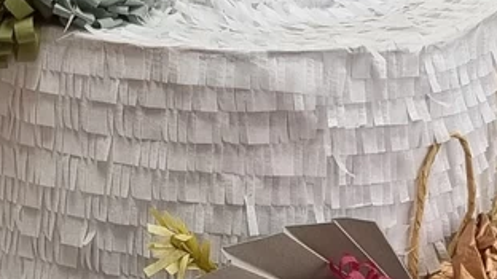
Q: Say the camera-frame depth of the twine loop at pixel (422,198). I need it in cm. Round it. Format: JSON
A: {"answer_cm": 138}
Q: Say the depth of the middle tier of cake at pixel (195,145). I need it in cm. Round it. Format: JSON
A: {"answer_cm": 134}
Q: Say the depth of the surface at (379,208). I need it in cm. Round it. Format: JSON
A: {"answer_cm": 137}
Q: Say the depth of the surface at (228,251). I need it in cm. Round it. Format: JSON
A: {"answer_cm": 132}
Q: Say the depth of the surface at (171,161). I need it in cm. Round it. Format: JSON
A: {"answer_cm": 135}
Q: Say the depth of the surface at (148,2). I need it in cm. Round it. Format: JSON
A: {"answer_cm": 138}
